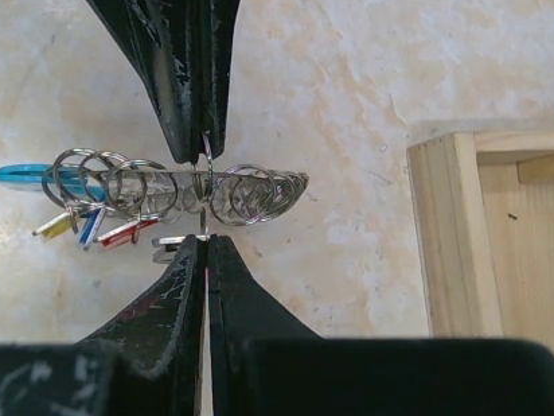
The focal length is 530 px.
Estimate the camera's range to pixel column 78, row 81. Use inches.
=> Around 12.1 in
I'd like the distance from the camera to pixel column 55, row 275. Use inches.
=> Around 11.5 in
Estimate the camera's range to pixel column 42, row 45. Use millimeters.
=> Around 302 mm
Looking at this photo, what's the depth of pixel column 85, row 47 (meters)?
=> Around 0.312 m
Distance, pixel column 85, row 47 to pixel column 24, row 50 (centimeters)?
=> Around 3.6 cm
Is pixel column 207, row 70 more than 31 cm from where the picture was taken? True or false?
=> False
